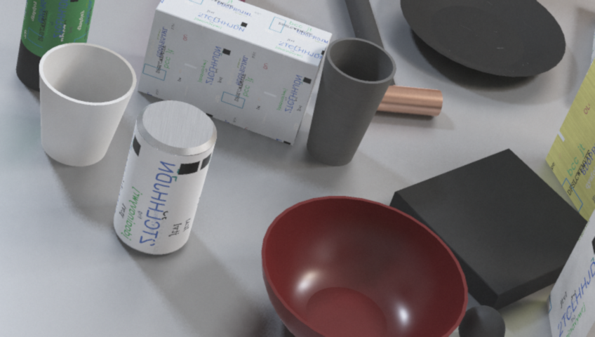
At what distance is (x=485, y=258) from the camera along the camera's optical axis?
1.296 meters

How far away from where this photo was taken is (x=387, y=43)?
5.080 feet

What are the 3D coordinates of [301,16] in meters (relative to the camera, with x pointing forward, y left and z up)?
(1.546, -0.004, 0.161)

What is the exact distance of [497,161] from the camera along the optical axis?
1404mm

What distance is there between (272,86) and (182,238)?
7.57 inches

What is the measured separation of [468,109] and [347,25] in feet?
0.536

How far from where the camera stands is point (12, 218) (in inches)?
48.07

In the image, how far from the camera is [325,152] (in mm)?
1365

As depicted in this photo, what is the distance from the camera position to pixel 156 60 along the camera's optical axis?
135.8 cm

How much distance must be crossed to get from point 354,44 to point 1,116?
1.080 feet

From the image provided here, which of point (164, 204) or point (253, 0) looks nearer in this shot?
point (164, 204)

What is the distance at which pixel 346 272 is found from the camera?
1.261 m

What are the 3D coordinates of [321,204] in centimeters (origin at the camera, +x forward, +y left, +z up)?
(124.3, -2.0, -3.1)

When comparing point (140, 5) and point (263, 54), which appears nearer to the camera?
point (263, 54)

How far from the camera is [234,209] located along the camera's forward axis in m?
1.298

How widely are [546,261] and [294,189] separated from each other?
0.238m

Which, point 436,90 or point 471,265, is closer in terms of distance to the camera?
point 471,265

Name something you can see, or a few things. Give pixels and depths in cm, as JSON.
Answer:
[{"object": "can", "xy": [164, 176], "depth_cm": 116.8}]
